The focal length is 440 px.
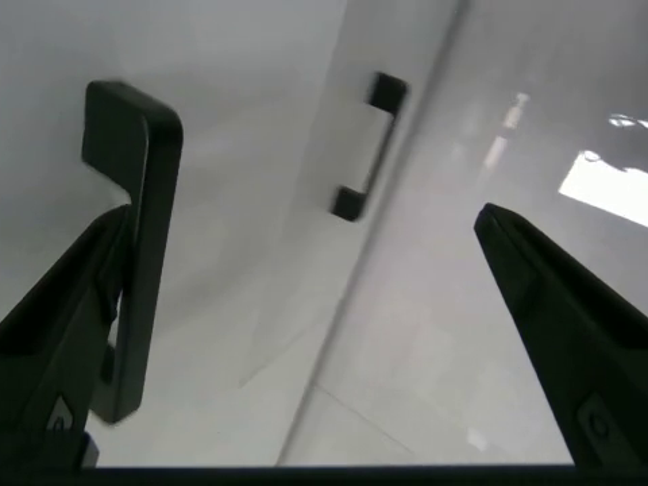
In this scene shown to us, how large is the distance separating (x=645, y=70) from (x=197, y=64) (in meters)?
0.40

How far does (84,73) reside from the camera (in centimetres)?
10.9

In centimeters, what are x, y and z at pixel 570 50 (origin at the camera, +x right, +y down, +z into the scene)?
(21.5, -16.9, 41.1)

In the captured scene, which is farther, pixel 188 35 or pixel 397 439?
pixel 397 439

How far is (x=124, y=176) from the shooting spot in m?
0.11

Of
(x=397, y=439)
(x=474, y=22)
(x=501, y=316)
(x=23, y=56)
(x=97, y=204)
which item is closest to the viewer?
(x=23, y=56)

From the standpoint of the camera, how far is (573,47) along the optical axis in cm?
41.0

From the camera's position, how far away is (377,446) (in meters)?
0.65

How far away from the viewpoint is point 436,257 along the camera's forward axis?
1.718ft

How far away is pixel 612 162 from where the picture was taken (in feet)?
1.38

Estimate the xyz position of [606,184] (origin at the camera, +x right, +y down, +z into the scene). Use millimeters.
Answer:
(256, -53, 427)

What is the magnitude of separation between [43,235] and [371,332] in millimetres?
511

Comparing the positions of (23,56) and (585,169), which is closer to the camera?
(23,56)

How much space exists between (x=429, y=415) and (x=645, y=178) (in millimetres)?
362

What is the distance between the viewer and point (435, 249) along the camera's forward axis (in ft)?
1.71

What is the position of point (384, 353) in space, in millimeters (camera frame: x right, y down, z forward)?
(79, 147, 597)

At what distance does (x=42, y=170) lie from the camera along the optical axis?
0.11 metres

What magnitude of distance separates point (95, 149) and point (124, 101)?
1.6 cm

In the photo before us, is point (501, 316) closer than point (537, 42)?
No

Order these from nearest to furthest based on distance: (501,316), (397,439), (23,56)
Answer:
(23,56) → (501,316) → (397,439)

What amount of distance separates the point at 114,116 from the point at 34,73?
0.02 meters

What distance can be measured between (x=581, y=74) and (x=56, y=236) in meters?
0.45

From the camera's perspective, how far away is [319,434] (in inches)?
27.44
